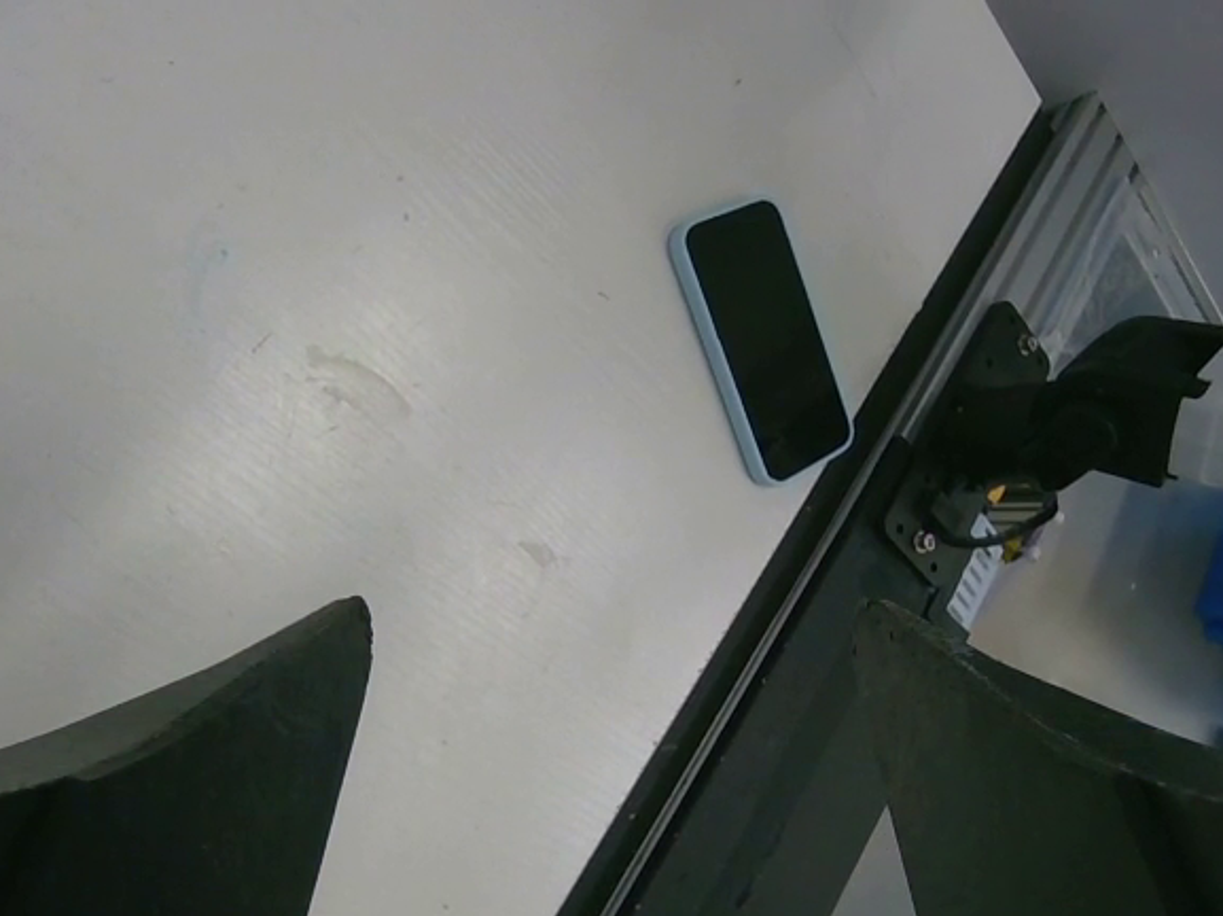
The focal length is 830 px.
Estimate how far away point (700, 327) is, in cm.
43.7
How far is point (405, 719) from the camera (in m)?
0.364
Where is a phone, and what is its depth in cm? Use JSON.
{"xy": [734, 259], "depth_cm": 44.2}
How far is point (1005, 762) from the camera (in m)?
0.092
